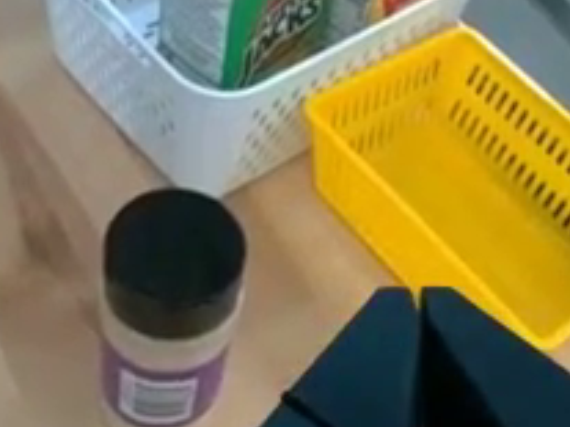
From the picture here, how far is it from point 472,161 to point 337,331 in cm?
12.8

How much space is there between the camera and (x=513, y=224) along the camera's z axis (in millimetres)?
443

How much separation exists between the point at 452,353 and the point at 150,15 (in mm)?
438

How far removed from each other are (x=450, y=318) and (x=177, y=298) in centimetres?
18.2

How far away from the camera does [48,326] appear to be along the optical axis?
1.245 ft

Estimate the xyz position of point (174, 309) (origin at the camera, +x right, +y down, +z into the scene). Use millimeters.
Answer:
(-32, 29, 271)

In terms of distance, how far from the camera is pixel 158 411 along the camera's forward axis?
1.068 ft

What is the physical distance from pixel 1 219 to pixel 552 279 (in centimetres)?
25.7

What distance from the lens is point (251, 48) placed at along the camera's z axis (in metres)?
0.38

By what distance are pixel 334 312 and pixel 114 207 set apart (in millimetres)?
112

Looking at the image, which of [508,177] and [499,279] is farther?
[508,177]

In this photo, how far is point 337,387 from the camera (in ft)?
0.26

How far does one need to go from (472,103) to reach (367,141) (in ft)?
0.19

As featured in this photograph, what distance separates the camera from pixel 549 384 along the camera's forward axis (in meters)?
0.08

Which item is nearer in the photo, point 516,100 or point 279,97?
point 279,97

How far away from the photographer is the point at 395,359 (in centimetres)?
8.4

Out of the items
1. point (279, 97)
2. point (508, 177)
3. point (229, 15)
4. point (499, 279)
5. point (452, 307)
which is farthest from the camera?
point (508, 177)

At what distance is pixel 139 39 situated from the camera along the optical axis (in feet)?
1.20

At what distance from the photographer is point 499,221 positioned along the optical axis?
1.455ft

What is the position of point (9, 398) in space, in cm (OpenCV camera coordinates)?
(-10.7, 7.2, 35.9)

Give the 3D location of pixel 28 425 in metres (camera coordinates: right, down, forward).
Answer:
(-0.098, 0.081, 0.354)

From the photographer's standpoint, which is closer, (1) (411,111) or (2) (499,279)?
(2) (499,279)

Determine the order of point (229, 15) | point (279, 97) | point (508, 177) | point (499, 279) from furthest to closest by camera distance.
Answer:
1. point (508, 177)
2. point (499, 279)
3. point (279, 97)
4. point (229, 15)
